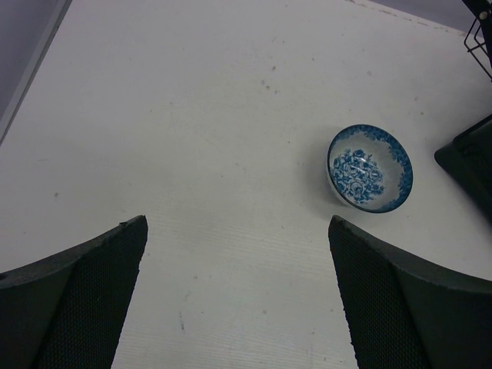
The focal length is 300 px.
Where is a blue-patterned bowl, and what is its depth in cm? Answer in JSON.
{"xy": [370, 173], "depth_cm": 41.9}
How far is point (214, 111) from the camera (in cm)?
41.7
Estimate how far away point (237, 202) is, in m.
0.387
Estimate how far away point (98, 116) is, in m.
0.385
